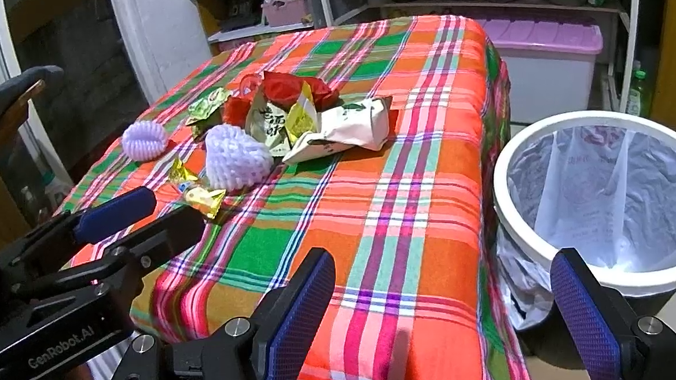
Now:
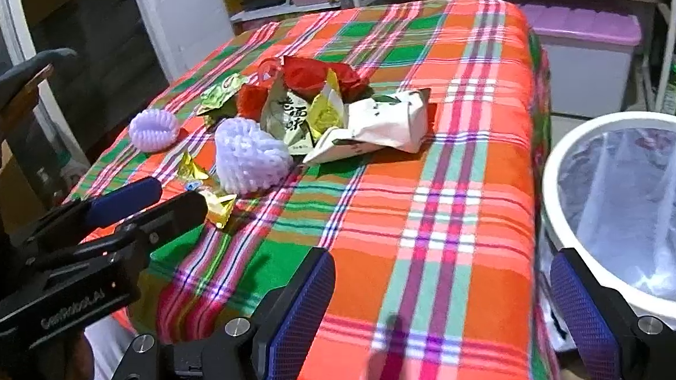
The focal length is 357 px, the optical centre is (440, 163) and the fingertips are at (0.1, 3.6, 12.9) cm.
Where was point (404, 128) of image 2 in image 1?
[367, 129]
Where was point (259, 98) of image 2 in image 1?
[243, 108]
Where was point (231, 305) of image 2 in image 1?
[222, 281]
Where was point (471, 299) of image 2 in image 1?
[424, 264]
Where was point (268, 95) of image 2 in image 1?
[251, 105]
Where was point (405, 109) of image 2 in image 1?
[368, 112]
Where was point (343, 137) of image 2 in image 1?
[316, 138]
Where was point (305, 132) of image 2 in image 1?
[283, 137]
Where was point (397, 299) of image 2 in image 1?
[362, 267]
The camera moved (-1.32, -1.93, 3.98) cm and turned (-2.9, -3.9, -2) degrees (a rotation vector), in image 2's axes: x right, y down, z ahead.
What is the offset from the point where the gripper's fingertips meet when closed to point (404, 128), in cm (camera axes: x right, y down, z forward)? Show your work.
In image 1: (367, 129)
Lens distortion: small
Corrected for the turn = (367, 129) rotated by (2.9, 3.9, 2) degrees = (393, 109)
Disparity in y = 109 - 128 = -19 px
Pixels from centre = 109 - 163 = -54 px
Depth = (focal length · move down - pixels from centre · move ahead) / disparity = (357 · (-1.93) - (-54) · 3.98) / (-19) = (-689.01 - (-214.92)) / (-19) = -474.09 / (-19) = 25.0 cm
Right of the camera = (x - centre x) · depth / focal length = (404 - 440) · 25.0 / 357 = -2.5 cm
Down from the camera = (y - centre y) · depth / focal length = (128 - 163) · 25.0 / 357 = -2.5 cm
Offset = (right, down, depth) - fingertips = (-2.5, -2.5, 25.0) - (0.1, 3.6, 12.9) = (-2.6, -6.1, 12.1) cm
Would closing now pinch that exact spot? no
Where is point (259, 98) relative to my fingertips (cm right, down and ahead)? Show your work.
In image 1: (243, 108)
Lens distortion: too large to triangulate
Depth ≈ 28.1 cm
Right of the camera ≈ -15.9 cm
Down from the camera ≈ -5.7 cm
Offset = (right, down, depth) - fingertips = (-15.9, -5.7, 28.1) - (0.1, 3.6, 12.9) = (-16.0, -9.3, 15.2) cm
Would closing now pinch that exact spot? no
